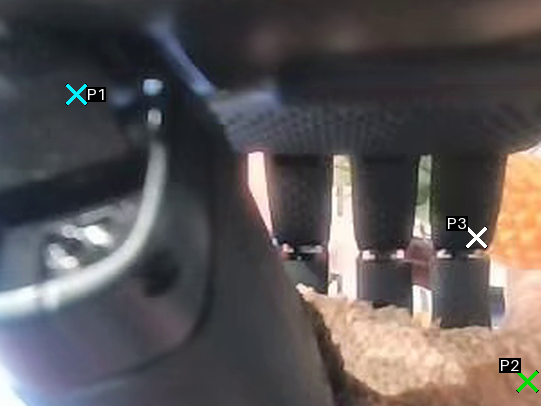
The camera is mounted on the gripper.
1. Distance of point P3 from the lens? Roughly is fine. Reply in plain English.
Approximately 13 cm.
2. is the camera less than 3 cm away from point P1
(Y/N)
N
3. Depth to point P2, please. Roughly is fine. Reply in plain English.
8 cm or so.
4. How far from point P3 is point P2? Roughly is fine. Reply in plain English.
roughly 6 cm
